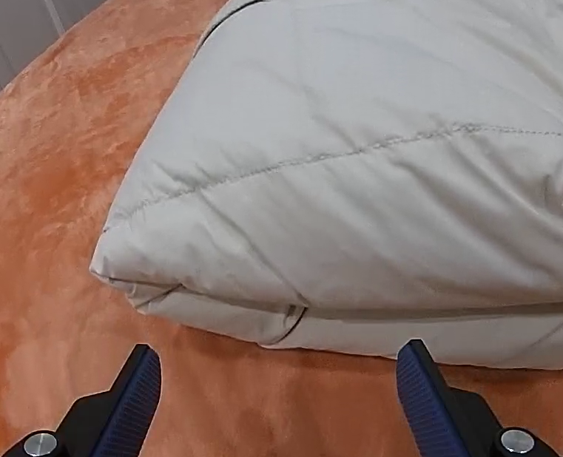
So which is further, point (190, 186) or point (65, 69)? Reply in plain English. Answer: Checking point (190, 186) against point (65, 69), the farther from the camera turns out to be point (65, 69).
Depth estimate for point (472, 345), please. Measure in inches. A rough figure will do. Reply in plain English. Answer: Point (472, 345) lies at roughly 7 inches from the camera.
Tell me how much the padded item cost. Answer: The photo can't show what the padded item cost, so I can't tell.
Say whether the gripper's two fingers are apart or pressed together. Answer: The gripper's two fingers are apart.
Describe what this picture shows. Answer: A pale, padded fabric item with stitched seams lies on an orange-brown surface, with two dark gripper fingers at the bottom edge.
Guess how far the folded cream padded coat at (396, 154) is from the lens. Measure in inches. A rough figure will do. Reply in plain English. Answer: The camera sees the folded cream padded coat at (396, 154) at a depth of 6 inches.
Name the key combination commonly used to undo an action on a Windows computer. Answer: Ctrl+Z
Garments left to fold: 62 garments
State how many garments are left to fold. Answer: 62 garments
